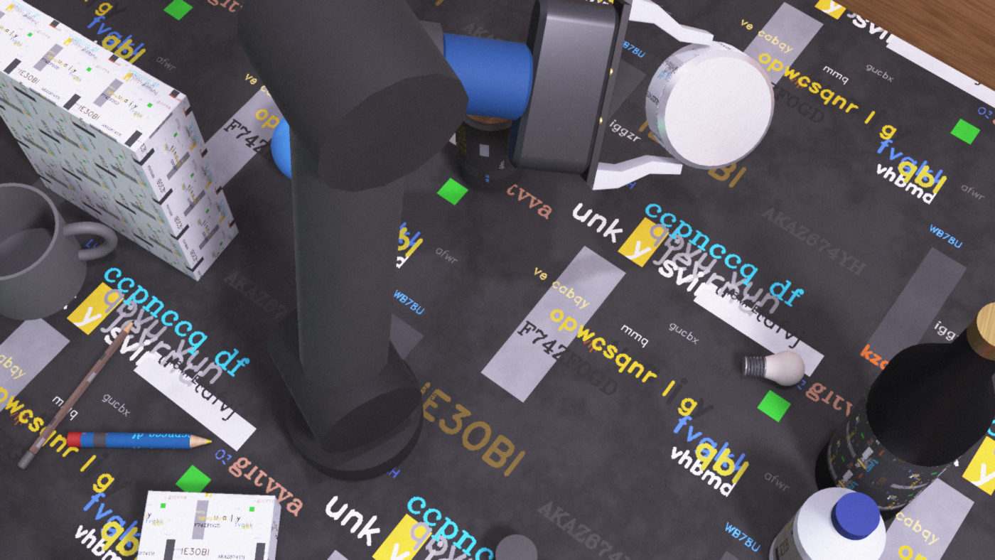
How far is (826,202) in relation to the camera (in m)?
1.100

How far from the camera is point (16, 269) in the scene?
1061 mm

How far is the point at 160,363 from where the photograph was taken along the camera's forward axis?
102.9 centimetres

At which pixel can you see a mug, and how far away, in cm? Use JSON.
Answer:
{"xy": [29, 244], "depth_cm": 107.2}

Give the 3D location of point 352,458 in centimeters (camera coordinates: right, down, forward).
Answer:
(-11.3, 13.8, 95.7)

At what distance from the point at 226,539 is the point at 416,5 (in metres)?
0.546

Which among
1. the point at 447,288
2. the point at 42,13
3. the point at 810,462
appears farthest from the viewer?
the point at 447,288

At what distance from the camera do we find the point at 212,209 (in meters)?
1.019

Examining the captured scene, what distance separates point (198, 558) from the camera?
0.924 metres

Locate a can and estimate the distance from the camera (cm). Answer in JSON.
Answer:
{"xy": [709, 105], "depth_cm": 84.3}

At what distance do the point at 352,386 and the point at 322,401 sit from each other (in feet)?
0.081

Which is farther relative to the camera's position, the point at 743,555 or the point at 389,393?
the point at 743,555

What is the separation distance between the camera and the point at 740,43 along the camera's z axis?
3.859 ft

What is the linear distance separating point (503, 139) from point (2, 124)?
47.3 centimetres

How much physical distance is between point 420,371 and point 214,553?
221 millimetres

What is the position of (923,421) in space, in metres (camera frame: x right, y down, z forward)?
(0.275, 0.091, 0.796)

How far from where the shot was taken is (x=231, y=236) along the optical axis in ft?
3.523

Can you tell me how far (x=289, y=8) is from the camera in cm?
58.6

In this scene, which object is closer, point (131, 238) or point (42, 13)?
point (42, 13)
